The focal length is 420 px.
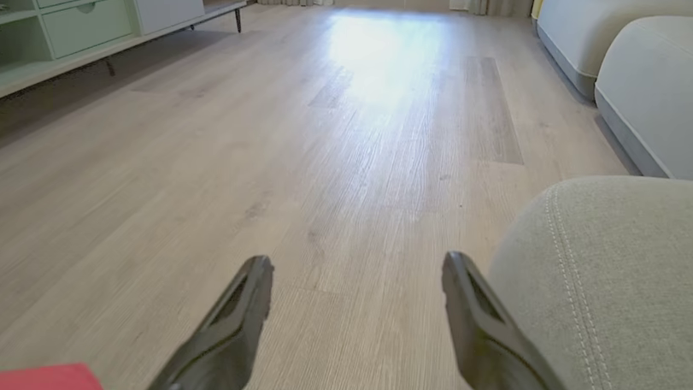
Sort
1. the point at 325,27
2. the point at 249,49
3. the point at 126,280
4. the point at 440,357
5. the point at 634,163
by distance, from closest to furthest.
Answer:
the point at 440,357 → the point at 126,280 → the point at 634,163 → the point at 249,49 → the point at 325,27

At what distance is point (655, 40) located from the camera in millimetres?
1063

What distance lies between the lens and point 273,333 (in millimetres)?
675

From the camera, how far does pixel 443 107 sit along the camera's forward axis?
4.982ft

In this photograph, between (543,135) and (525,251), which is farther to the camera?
(543,135)

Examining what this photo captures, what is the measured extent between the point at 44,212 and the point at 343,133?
31.57 inches

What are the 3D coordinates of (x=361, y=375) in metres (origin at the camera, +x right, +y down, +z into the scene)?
(0.021, 0.261, 0.611)

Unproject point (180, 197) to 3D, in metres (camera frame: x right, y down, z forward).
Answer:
(-0.393, 0.008, 1.012)

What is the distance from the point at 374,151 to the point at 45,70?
1.024m

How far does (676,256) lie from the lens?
11.15 inches

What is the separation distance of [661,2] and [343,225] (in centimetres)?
136.1

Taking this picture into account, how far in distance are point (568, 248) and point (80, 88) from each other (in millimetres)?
1904

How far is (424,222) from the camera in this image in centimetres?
93.1

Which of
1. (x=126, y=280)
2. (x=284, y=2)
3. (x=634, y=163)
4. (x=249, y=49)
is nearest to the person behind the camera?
(x=126, y=280)

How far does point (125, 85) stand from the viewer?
1.712 m

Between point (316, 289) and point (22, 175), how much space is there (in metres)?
0.900

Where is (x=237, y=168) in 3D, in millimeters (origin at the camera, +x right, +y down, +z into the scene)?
(-287, -68, 1129)

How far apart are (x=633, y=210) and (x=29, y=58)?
1.639 metres

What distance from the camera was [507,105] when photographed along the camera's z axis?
5.027ft

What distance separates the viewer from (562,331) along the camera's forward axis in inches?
10.59

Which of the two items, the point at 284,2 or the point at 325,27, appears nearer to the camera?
the point at 325,27

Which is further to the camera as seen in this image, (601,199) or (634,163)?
(634,163)

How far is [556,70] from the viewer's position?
6.180 feet
